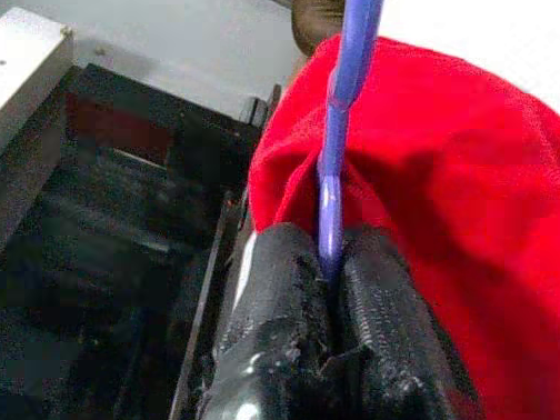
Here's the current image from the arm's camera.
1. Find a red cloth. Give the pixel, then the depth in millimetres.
[468, 229], 118 mm
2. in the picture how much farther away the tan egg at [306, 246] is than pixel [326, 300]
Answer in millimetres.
I don't see the tan egg anywhere in the frame.
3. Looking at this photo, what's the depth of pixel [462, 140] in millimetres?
Seen from the camera, pixel [462, 140] lies at a depth of 118 mm.
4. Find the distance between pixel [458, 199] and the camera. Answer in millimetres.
Relative to the camera, pixel [458, 199] sits at a depth of 118 mm.
